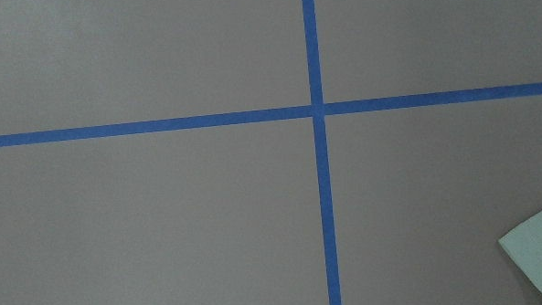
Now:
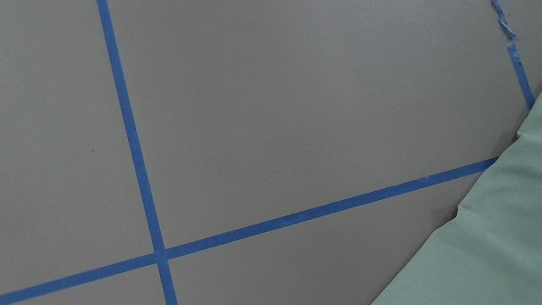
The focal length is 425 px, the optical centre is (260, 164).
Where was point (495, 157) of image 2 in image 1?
out of view
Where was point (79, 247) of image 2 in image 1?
[233, 87]
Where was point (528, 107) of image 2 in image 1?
out of view
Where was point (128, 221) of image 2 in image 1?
[288, 67]
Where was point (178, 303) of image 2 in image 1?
[330, 163]
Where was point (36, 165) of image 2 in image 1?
out of view
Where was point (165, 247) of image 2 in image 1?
[324, 101]
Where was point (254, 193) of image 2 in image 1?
[435, 57]
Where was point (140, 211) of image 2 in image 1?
[303, 58]
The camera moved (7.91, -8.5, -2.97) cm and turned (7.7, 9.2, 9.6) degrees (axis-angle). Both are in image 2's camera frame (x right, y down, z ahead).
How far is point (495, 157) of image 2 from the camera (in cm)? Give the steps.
In image 1: out of view, so can't triangulate
Depth ≈ 42.6 cm
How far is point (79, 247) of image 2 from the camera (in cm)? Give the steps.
In image 1: (233, 87)
Lens distortion: small
With the camera's turn undone = (233, 87) rotated by (-7.7, -9.2, -9.6) degrees = (156, 155)
Parallax in y = 155 - 247 = -92 px
Pixels from centre = 155 - 164 = -9 px
Depth = (focal length × move down - pixels from centre × move ahead) / parallax = (425 × (-8.5) - (-9) × (-2.97)) / (-92) = (-3612.5 - 26.73) / (-92) = -3639.23 / (-92) = 39.6 cm
